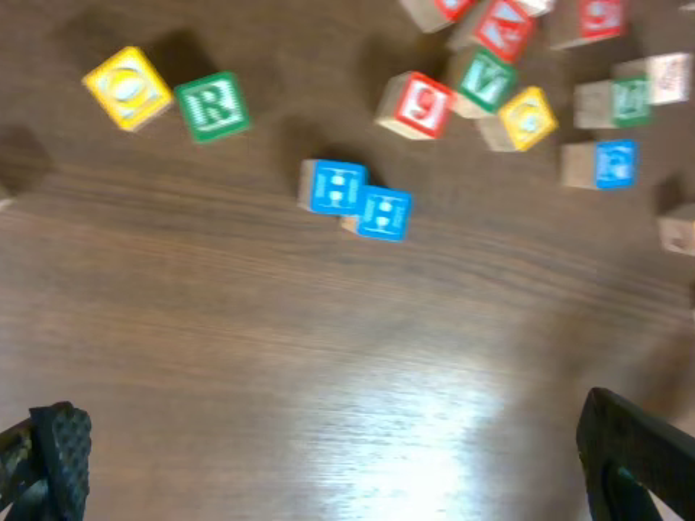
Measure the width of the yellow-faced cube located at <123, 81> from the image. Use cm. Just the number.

3.2

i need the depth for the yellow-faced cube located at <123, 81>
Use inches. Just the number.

9.3

